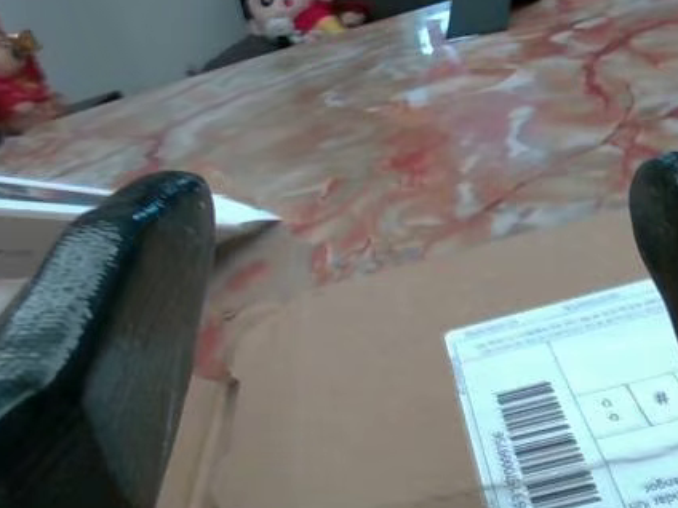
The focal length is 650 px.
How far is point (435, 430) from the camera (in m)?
0.180
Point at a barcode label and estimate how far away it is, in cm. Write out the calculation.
Position in the image: (563, 494)
Opposite edges: (523, 483), (585, 463)
Size in the image = √((585 − 523)² + (483 − 463)²) = 65 px
Physical size ≈ 1.6 cm
Depth = focal length × physical size / size in the image = 650 × 1.6 / 65 = 16.0 cm
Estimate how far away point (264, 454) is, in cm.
19.2
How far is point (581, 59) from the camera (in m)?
0.475
